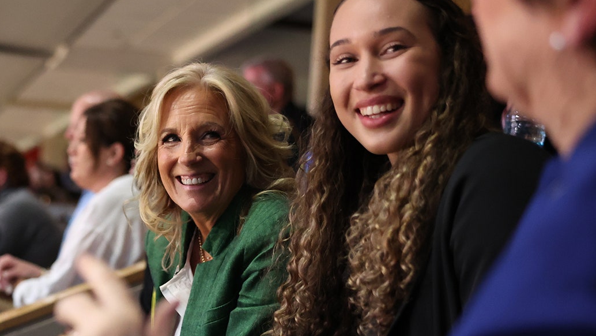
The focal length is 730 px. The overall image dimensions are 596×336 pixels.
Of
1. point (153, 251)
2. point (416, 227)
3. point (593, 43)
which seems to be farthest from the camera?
point (153, 251)

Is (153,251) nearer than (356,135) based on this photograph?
No

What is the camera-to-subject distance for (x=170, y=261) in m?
2.08

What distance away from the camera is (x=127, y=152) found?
11.4 ft

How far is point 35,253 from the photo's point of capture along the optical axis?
4023 mm

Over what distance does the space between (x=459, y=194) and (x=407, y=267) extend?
15 cm

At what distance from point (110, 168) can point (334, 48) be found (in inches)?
89.6

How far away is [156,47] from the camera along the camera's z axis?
33.5ft

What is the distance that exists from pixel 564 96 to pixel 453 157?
2.16 ft

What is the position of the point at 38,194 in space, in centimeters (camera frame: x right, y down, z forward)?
(-275, 28, 768)

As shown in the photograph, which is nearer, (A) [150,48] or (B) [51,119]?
(A) [150,48]

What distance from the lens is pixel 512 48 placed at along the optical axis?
1.94 ft

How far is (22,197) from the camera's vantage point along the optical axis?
13.6 ft

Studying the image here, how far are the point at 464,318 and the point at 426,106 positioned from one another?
0.82 metres

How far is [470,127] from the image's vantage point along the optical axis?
50.0 inches

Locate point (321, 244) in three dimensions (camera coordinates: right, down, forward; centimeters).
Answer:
(5, 15, 145)

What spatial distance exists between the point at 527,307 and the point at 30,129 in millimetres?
19916

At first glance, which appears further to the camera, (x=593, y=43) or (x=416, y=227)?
(x=416, y=227)

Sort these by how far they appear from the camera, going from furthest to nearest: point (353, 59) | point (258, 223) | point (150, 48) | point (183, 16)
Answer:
point (150, 48), point (183, 16), point (258, 223), point (353, 59)

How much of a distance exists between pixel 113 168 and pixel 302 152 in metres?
1.89

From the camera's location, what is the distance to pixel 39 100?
582 inches

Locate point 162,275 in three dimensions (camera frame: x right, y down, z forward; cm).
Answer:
(-39, 31, 207)

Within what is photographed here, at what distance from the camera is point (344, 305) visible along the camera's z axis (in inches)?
54.5
